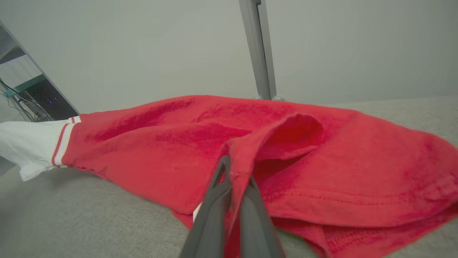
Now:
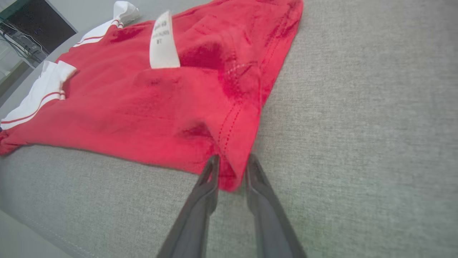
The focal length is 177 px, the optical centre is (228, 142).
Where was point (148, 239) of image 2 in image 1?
out of view
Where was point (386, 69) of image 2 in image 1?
out of view
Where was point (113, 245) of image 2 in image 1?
out of view
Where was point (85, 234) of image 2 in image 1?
out of view
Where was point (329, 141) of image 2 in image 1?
out of view
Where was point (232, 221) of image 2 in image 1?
out of view
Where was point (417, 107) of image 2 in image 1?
out of view
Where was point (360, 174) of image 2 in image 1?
out of view
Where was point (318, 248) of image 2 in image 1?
out of view
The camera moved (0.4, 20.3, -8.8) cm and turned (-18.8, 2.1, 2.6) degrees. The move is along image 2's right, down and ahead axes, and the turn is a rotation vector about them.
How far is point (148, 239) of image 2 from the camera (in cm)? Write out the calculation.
Match in image 1: out of view, so can't triangulate
Depth by eye ≈ 11.6 cm
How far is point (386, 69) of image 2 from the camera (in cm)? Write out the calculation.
Match in image 1: out of view, so can't triangulate
Depth by eye ≈ 10.8 cm
